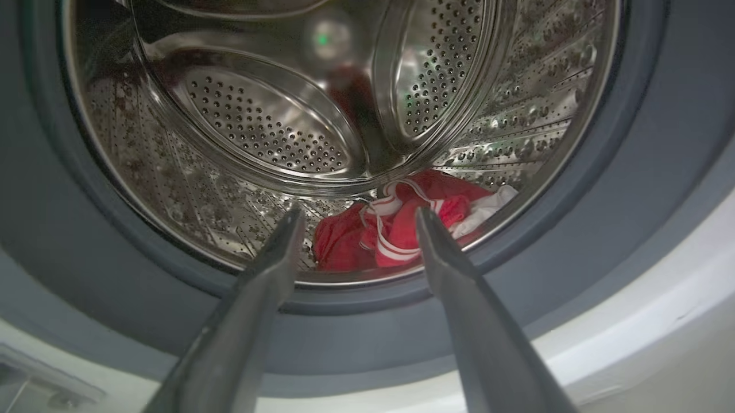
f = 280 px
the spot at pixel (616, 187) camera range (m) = 0.187
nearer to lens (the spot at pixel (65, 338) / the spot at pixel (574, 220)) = spot at pixel (65, 338)
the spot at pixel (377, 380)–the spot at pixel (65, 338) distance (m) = 0.179
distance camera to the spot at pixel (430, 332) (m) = 0.222
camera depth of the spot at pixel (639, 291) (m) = 0.177
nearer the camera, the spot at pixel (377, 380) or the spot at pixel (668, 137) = spot at pixel (668, 137)
